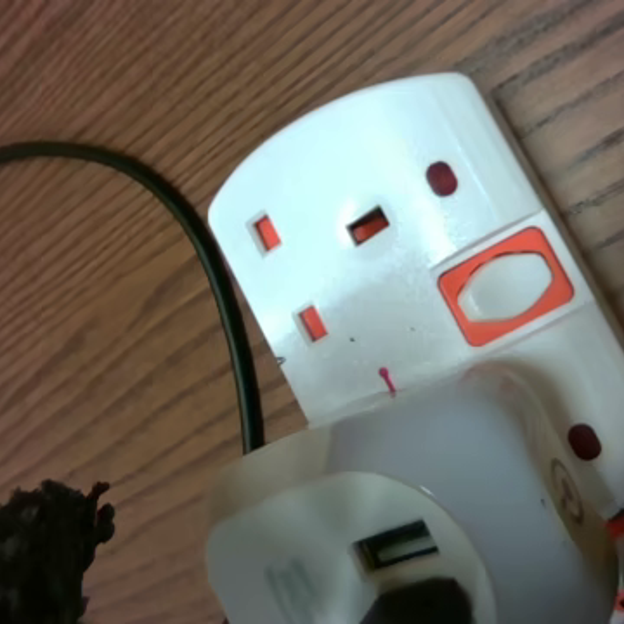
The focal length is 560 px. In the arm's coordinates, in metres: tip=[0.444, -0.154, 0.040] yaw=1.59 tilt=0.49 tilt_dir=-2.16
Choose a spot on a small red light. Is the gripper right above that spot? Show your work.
Small red light: pixel (441, 175)
Going straight down, the gripper lands at: (368, 516)
Gap right in the picture ≈ 0.004 m
Gap up in the picture ≈ 0.058 m
Picture right, in the arm's axes = (cos(yaw), sin(yaw)) = (cos(1.59), sin(1.59)) = (-0.019, 1.000)
Picture up, in the arm's axes = (-sin(yaw), cos(yaw)) = (-1.000, -0.019)
Move = gap right * picture right + gap up * picture up = 0.004 * (-0.019, 1.000) + 0.058 * (-1.000, -0.019) = (-0.058, 0.003) m
Target = tip + move = (0.444, -0.154) + (-0.058, 0.003) = (0.386, -0.151) m
Distance to move = sqrt((-0.058)^2 + 0.003^2) = 0.058 m
Lined up (within 0.02 m)? 0.058 >= 0.02, so no
